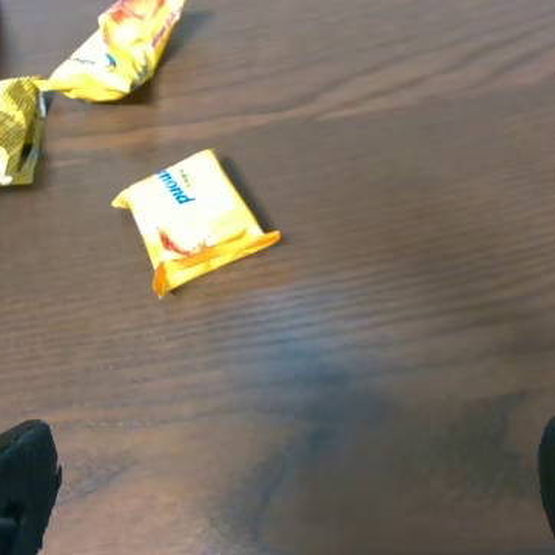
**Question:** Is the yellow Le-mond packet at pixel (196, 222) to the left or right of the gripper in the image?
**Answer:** left

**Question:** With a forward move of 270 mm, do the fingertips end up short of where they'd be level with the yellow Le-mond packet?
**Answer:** no

